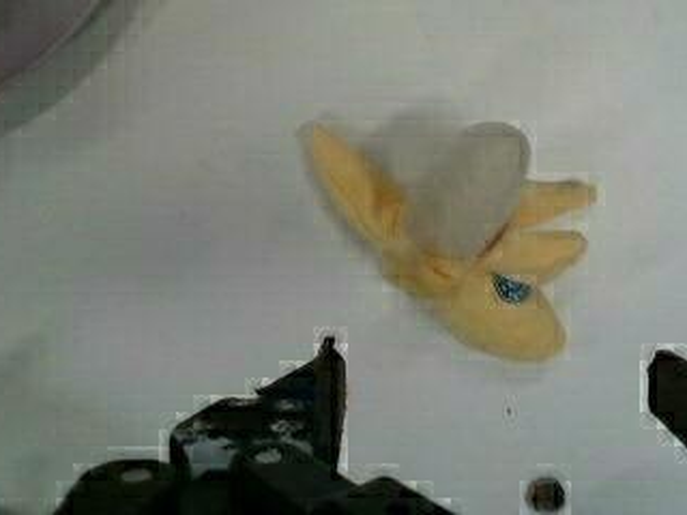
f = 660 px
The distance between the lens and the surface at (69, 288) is 0.301 meters.
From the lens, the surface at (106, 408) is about 0.293 meters away.
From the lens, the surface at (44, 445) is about 0.296 meters away.
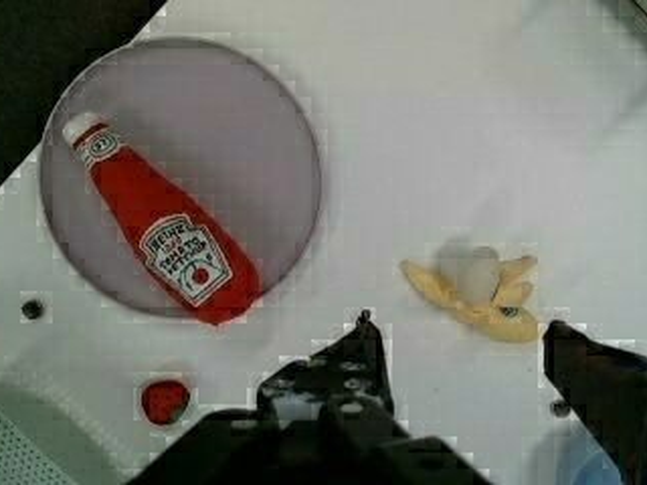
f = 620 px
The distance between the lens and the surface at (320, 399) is 0.114 meters.
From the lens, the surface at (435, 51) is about 0.577 meters away.
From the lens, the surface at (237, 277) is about 0.518 meters away.
